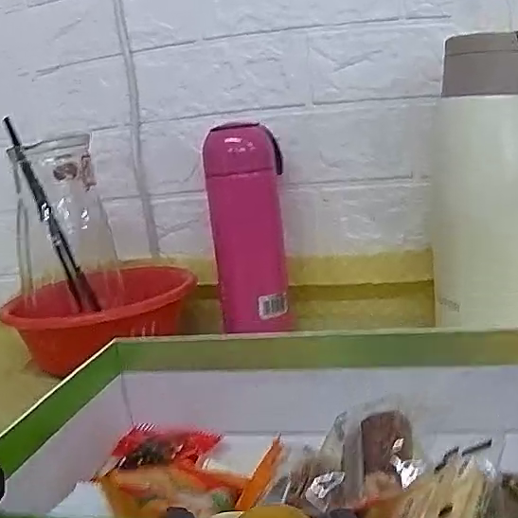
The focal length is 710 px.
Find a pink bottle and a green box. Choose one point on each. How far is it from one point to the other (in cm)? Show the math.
Pink bottle: pixel (244, 163), depth ≈ 57.8 cm
Green box: pixel (471, 385), depth ≈ 40.7 cm
Offset across the image ≈ 22.4 cm
Depth offset = 57.8 - 40.7 = 17.1 cm
Distance = sqrt(offset across the image^2 + depth offset^2) = sqrt(22.4^2 + 17.1^2) = 28.2 cm
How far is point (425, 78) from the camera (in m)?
0.59
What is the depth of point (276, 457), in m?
0.34
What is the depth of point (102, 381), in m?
0.44
